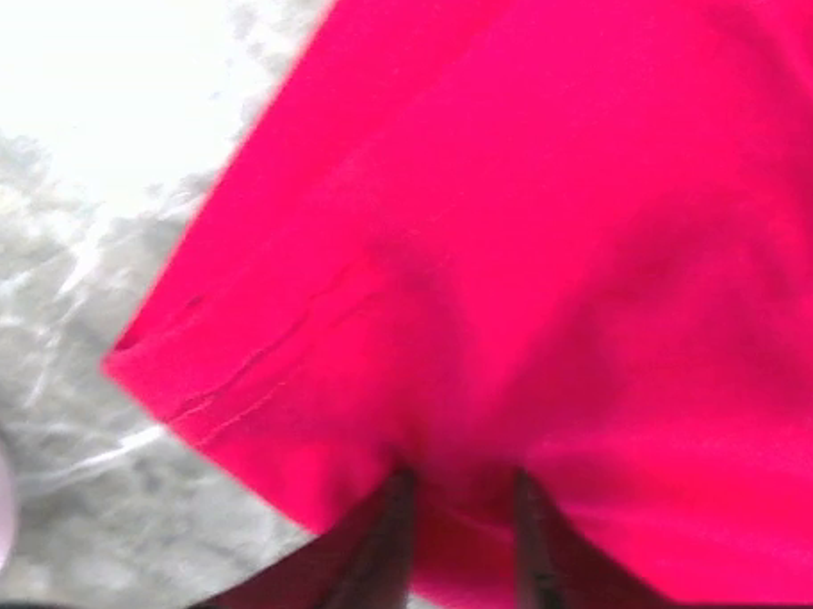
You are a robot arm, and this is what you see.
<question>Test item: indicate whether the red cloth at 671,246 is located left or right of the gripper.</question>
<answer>right</answer>
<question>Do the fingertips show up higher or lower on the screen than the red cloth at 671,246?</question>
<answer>lower</answer>
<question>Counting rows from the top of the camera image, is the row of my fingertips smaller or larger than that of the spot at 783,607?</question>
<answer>smaller</answer>
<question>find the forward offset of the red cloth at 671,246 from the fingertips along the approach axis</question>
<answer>~1.8 centimetres</answer>
